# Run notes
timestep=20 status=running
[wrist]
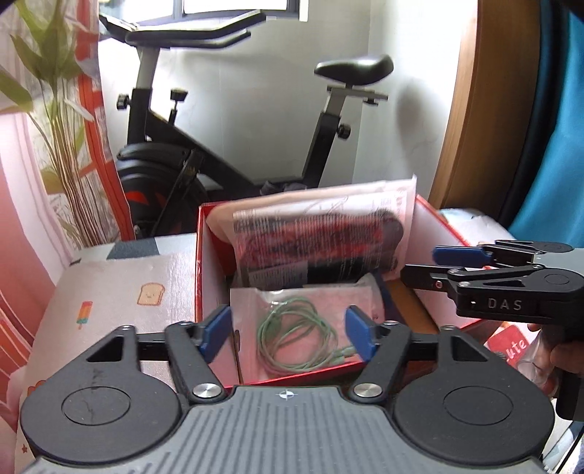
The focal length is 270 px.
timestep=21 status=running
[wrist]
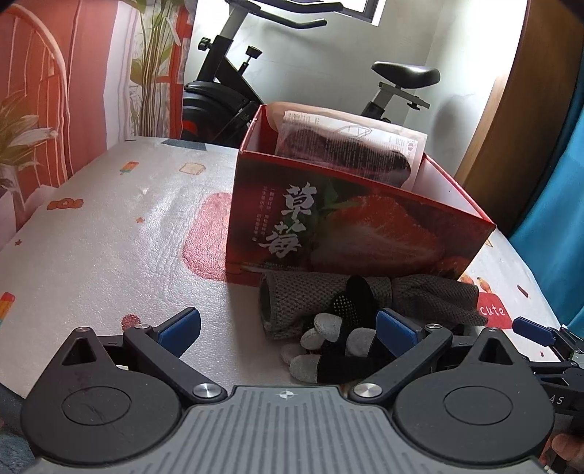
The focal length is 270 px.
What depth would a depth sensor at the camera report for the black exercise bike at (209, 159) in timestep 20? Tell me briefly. Approximately 31 inches.
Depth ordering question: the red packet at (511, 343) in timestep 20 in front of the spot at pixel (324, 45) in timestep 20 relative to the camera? yep
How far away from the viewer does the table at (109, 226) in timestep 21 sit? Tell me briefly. 11 inches or so.
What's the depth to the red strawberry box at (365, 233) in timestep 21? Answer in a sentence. It's about 10 inches away.
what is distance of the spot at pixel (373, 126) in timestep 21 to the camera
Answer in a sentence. The spot at pixel (373, 126) in timestep 21 sits about 15 inches away.
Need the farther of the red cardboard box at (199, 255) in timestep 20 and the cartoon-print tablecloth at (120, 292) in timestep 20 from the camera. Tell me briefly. Probably the cartoon-print tablecloth.
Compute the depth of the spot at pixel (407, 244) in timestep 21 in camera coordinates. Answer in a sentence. I'd say 11 inches.
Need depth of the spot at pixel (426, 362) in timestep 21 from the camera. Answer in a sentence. It's 3 inches away.
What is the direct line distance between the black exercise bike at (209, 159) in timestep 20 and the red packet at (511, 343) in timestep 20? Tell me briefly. Around 34 inches, point to point.
